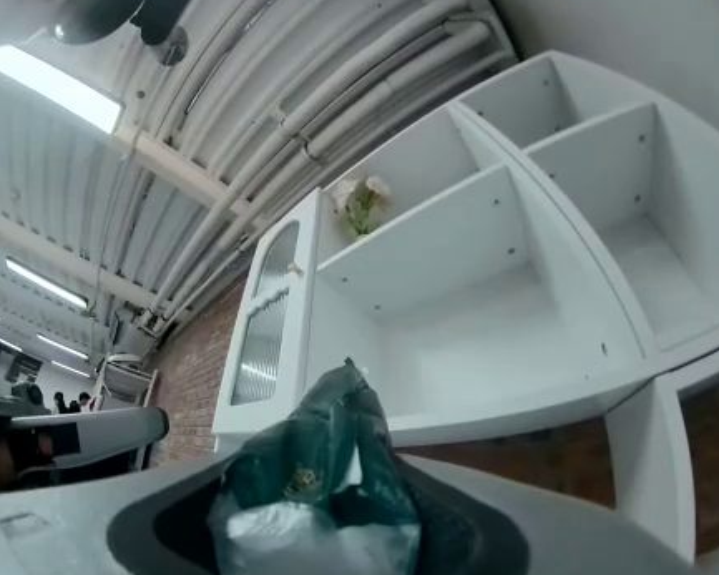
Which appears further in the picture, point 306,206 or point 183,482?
point 306,206

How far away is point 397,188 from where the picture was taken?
71.6cm

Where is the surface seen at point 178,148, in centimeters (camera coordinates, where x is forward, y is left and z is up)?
(145.5, 125.8, 106.8)

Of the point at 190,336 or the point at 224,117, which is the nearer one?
the point at 224,117

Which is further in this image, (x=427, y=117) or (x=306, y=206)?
(x=306, y=206)

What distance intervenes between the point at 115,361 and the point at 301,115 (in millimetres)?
3398

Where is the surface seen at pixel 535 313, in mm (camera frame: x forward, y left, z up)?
(446, -340, -40)

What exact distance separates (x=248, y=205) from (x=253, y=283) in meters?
1.160

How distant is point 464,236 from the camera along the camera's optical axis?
46.4 centimetres

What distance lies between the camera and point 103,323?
9.892 ft

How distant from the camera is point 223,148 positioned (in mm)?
1515

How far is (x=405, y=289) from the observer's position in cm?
58.0

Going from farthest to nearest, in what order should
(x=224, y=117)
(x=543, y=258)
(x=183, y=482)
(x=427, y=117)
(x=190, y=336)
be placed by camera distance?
(x=190, y=336)
(x=224, y=117)
(x=427, y=117)
(x=543, y=258)
(x=183, y=482)

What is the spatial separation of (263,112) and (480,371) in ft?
5.768

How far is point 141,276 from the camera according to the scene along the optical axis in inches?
99.02

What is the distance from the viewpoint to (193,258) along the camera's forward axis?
178.2 centimetres

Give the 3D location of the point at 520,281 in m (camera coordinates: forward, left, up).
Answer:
(0.495, -0.335, 0.019)

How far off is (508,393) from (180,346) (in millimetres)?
3056

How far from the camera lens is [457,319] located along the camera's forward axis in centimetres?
54.2

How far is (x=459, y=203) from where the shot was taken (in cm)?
41.2

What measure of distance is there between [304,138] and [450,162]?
0.904m

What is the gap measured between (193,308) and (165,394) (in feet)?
3.362

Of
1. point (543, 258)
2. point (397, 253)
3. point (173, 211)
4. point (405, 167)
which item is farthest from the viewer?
point (173, 211)
